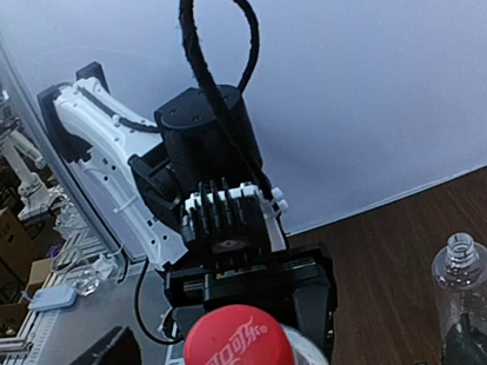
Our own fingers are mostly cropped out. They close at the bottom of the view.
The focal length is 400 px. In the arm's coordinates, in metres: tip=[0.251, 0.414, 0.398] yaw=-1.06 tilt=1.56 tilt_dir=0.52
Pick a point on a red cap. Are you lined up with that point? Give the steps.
Red cap: at (237, 350)
Where the gripper would land if lowered straight down: (298, 362)
Gap right in the picture ≈ -0.015 m
Gap up in the picture ≈ 0.002 m
Picture right, in the arm's axes = (cos(yaw), sin(yaw)) = (cos(-1.06), sin(-1.06)) = (0.489, -0.872)
Picture up, in the arm's axes = (-sin(yaw), cos(yaw)) = (0.872, 0.489)
Move = gap right · picture right + gap up · picture up = -0.015 · (0.489, -0.872) + 0.002 · (0.872, 0.489) = (-0.006, 0.014) m
Target = tip + move = (0.251, 0.414) + (-0.006, 0.014) = (0.245, 0.428) m
Length of the move = √((-0.006)² + 0.014²) = 0.015 m
Lined up (within 0.02 m)? 0.015 < 0.02, so yes
